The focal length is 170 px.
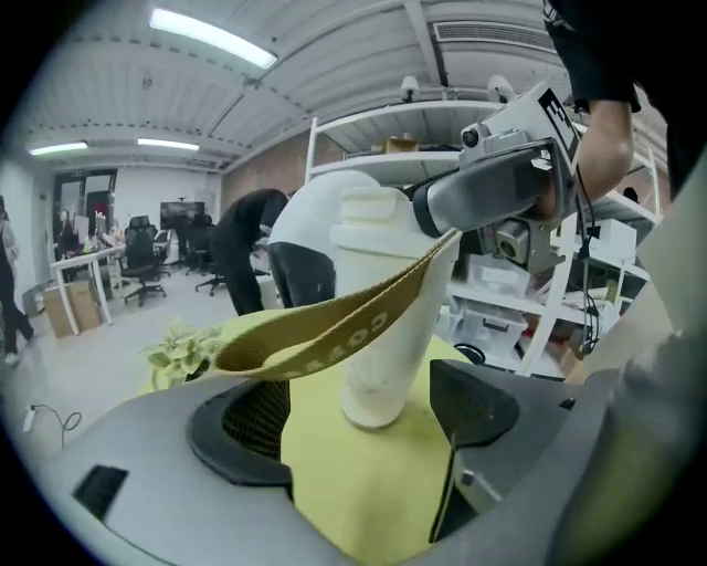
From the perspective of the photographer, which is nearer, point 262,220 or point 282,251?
point 282,251

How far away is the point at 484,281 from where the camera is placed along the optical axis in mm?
963

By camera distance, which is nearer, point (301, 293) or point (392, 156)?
point (301, 293)

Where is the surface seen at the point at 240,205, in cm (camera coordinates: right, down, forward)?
(-72.0, -46.9, 84.6)

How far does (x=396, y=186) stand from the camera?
1.62 metres

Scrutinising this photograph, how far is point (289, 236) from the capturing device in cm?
59.3

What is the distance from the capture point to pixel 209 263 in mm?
1815

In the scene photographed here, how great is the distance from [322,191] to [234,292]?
919 mm

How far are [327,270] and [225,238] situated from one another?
2.543 ft

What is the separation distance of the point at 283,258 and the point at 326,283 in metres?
0.20

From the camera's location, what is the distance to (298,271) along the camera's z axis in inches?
24.09

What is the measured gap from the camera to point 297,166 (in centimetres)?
228.0

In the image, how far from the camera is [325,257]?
64.7 cm

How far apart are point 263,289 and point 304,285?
104.7 cm

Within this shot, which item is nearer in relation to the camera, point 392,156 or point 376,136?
point 392,156

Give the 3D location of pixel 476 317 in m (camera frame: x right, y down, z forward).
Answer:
(0.813, 0.248, 0.998)

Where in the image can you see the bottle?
(380, 364)

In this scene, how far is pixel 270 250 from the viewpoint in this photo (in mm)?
639
